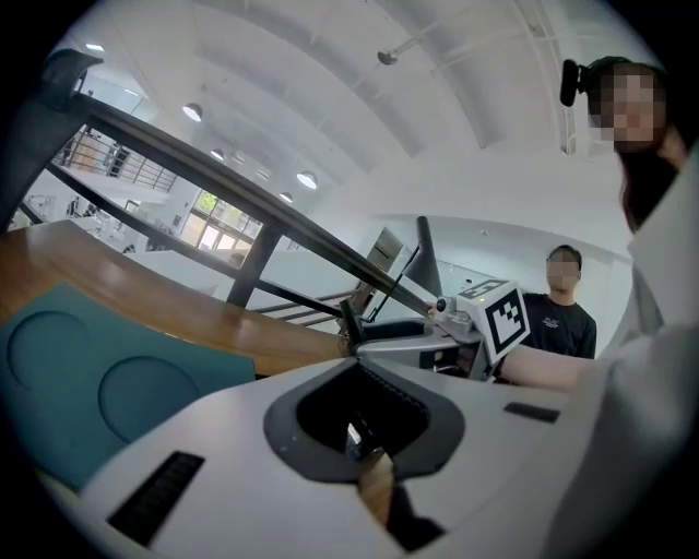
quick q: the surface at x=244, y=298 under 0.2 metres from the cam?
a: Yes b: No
b
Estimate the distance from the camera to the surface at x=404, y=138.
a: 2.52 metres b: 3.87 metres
a
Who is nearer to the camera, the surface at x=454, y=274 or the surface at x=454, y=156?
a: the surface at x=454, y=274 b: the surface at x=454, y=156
b
